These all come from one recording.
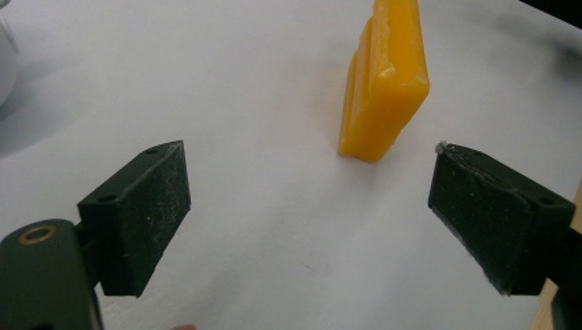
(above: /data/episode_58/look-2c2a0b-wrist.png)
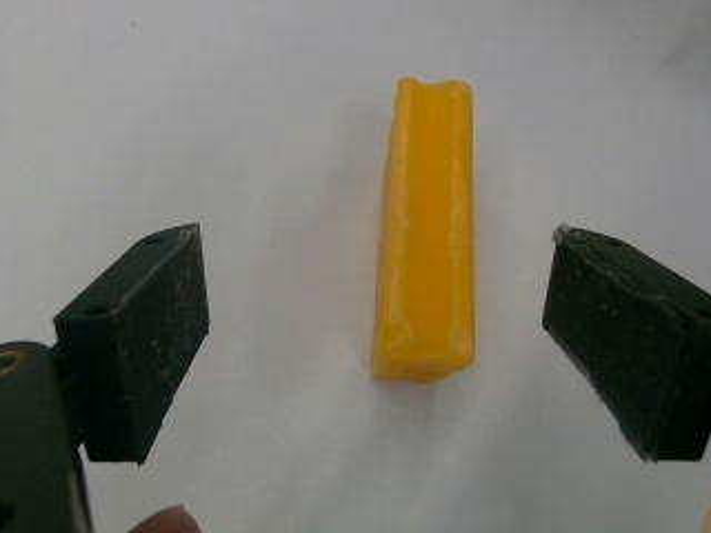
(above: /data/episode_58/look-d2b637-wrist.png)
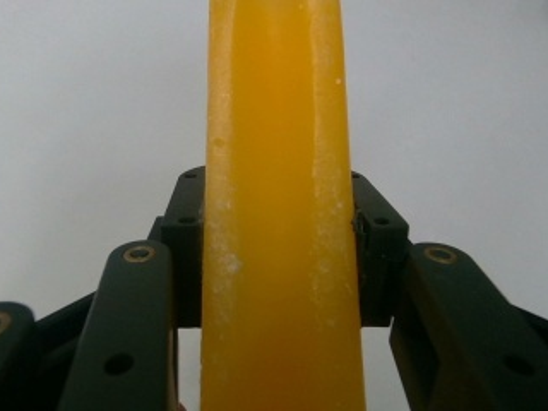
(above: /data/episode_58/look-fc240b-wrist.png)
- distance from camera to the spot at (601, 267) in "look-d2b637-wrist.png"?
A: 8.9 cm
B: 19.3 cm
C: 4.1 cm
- A
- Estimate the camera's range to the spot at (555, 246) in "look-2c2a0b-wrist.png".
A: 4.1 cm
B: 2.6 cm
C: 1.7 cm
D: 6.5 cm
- D
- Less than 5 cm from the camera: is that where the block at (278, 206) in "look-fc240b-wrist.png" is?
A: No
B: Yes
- A
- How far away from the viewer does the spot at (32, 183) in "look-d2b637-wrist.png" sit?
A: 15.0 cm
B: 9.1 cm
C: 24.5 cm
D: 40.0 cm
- C
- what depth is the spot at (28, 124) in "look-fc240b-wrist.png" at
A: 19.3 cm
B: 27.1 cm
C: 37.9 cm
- A
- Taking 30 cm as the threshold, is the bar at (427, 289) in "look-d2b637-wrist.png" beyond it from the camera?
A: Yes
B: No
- B
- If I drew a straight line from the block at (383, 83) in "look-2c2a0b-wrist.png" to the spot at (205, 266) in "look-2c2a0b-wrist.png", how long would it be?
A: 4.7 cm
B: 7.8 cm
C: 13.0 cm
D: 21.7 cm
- C
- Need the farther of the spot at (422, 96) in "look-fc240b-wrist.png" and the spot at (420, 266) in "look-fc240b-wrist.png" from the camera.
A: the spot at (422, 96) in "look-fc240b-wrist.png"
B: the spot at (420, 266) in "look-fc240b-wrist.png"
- A
